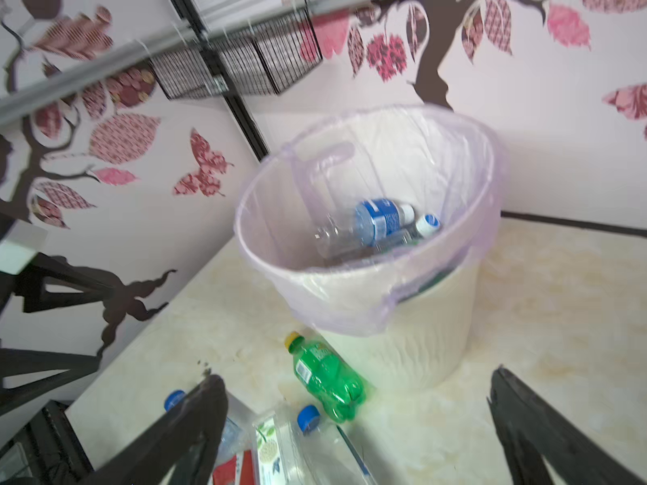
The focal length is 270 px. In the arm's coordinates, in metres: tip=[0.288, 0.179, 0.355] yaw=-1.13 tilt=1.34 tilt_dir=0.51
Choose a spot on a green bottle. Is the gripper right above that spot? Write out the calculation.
Green bottle: at (329, 378)
Going straight down, the gripper lands: below the picture
Gap right in the picture ≈ -0.115 m
Gap up in the picture ≈ 0.125 m
Picture right, in the arm's axes = (cos(yaw), sin(yaw)) = (cos(-1.13), sin(-1.13)) = (0.427, -0.904)
Picture up, in the arm's axes = (-sin(yaw), cos(yaw)) = (0.904, 0.427)
Move = gap right · picture right + gap up · picture up = -0.115 · (0.427, -0.904) + 0.125 · (0.904, 0.427) = (0.064, 0.157) m
Goal = tip + move = (0.288, 0.179) + (0.064, 0.157) = (0.352, 0.336) m
Length of the move = √(0.064² + 0.157²) = 0.170 m
Lined up (within 0.02 m)? 0.170 ≥ 0.02, so no
